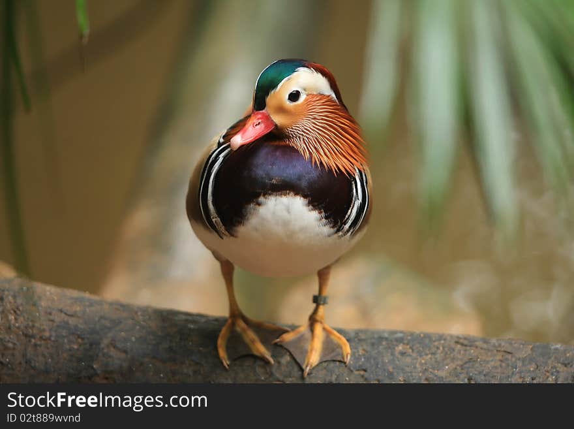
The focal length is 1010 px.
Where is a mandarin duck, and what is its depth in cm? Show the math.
Position in the image: (285, 200)
Edge pixels: (272, 362), (293, 59)
Apparent size = √((293 − 272)² + (362 − 59)²) = 304 px
Real size ≈ 25.0 cm
Depth = focal length × real size / apparent size = 1010 × 25.0 / 304 = 83.1 cm
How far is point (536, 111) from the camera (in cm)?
80.3
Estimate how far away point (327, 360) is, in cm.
95.8
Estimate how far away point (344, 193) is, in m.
0.834
